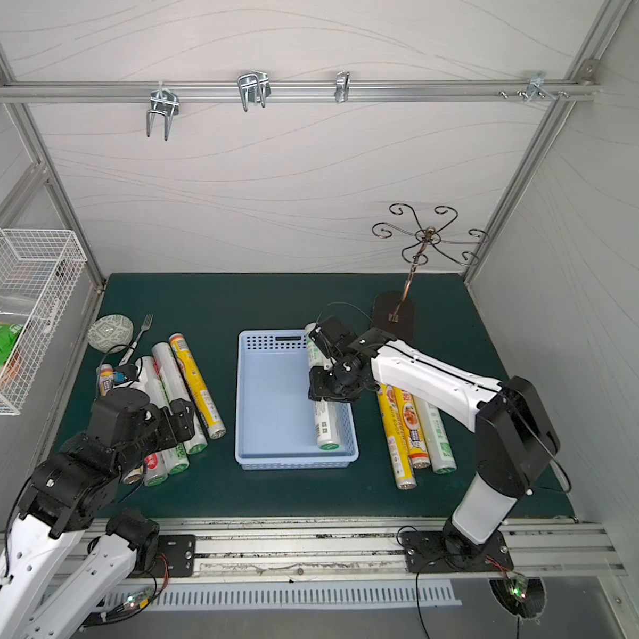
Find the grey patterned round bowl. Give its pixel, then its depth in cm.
(111, 334), 106.6 cm
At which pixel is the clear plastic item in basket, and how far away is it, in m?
(6, 308), 0.635 m
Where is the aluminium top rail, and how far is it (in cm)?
(247, 92), 77.1 cm
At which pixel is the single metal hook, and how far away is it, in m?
(341, 93), 0.794 m
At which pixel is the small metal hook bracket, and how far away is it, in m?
(537, 85), 0.784 m
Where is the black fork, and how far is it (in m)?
(149, 318), 1.114 m
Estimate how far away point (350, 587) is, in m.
0.719
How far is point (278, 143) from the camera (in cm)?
93.7
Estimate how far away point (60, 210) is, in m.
1.028
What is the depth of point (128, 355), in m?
1.036
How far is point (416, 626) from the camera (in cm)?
68.6
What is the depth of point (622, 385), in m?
0.740
